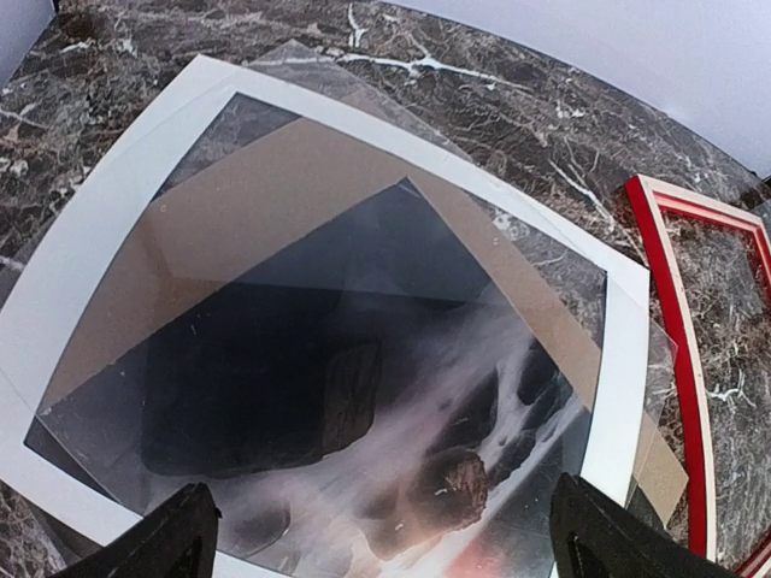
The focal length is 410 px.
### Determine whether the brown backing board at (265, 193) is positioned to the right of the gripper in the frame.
No

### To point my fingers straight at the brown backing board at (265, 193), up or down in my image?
Up

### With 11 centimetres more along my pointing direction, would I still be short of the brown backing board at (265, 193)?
Yes

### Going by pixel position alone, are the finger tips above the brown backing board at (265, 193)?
No

